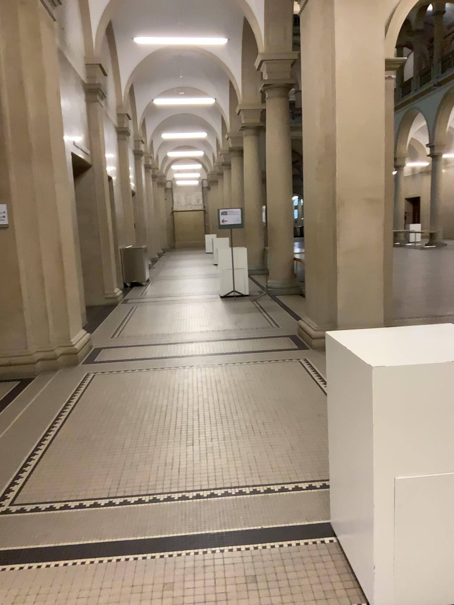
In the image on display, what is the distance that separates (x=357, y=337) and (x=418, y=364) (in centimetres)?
41

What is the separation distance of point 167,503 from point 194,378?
221cm

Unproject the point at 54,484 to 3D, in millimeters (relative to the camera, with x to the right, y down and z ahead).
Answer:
(-1041, 1103, 3033)

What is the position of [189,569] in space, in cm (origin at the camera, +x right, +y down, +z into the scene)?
(-17, 119, 223)

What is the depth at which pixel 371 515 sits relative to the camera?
6.13 ft

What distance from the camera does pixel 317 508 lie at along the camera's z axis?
2672mm

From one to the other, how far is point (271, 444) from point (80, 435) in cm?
142

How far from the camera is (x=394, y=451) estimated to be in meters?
1.82

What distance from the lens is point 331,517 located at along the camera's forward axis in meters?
2.37

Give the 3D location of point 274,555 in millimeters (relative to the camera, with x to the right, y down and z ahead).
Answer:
(211, 1158, 2297)

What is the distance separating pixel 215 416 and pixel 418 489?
7.49ft

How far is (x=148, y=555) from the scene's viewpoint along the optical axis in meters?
2.34

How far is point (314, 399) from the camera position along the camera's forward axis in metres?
4.30

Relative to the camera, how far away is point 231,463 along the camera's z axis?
3191 millimetres

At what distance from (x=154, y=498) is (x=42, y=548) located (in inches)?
24.5

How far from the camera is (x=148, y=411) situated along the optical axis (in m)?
4.14

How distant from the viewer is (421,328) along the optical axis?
2.29 meters
